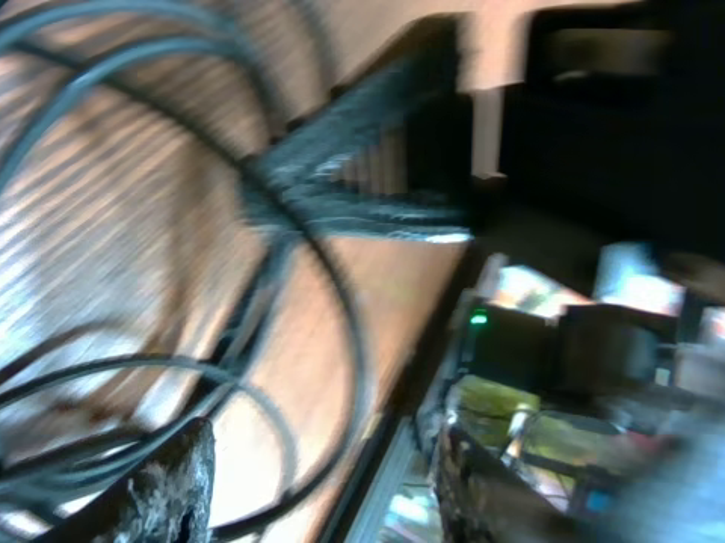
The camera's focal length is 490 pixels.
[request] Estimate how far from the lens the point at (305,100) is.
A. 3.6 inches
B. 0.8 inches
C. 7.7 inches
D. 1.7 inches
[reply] C
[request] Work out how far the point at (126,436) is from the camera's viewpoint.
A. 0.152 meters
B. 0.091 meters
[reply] A
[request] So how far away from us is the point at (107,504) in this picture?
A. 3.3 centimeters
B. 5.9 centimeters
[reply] B
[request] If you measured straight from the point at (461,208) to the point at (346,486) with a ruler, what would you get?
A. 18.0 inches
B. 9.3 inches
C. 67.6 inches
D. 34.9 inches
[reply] B
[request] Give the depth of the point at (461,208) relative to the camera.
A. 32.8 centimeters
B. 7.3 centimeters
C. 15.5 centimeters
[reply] C
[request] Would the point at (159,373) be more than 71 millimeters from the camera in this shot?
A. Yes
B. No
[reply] A
